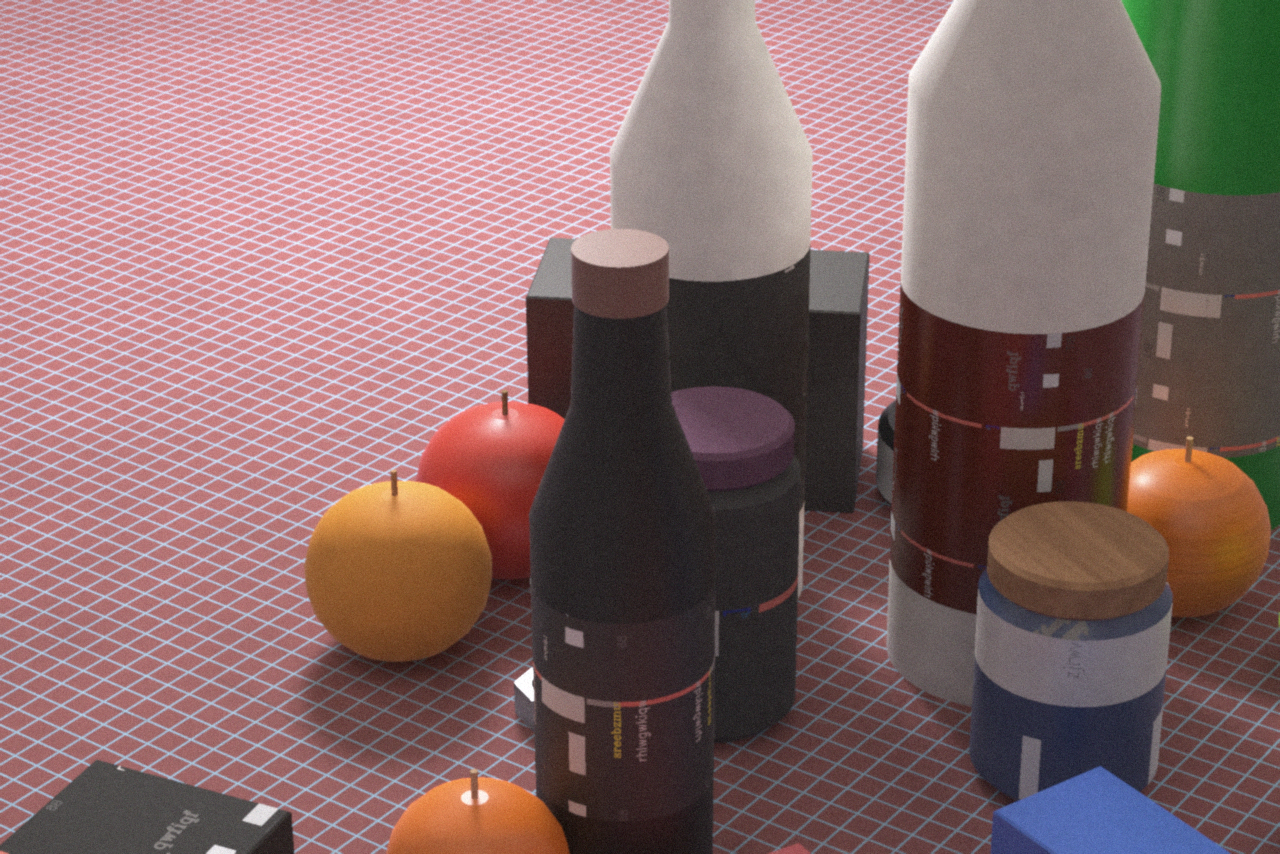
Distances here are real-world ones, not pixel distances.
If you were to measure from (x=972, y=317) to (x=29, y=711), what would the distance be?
38.1 centimetres

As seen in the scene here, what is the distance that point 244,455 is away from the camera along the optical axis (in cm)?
125.5

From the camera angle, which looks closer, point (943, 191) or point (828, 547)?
point (943, 191)

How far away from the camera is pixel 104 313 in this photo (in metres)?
1.39

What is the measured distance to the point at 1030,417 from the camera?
101.1 centimetres

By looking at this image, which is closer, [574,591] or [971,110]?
[574,591]

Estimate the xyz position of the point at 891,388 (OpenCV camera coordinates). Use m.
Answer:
(0.116, -0.018, 1.312)

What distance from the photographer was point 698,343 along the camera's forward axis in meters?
1.06

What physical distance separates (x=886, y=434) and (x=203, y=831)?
378 mm

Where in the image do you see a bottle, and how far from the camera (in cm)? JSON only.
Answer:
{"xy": [623, 578], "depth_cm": 89.2}

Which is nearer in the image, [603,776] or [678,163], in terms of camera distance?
[603,776]

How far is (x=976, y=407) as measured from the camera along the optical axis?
3.328 ft

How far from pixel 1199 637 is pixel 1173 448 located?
0.09 m

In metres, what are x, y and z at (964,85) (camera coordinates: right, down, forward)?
(0.111, -0.116, 0.972)

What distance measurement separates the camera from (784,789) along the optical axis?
102.0 cm

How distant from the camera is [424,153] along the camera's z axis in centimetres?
158.0

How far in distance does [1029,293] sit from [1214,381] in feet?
0.61

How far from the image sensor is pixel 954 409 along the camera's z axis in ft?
3.35
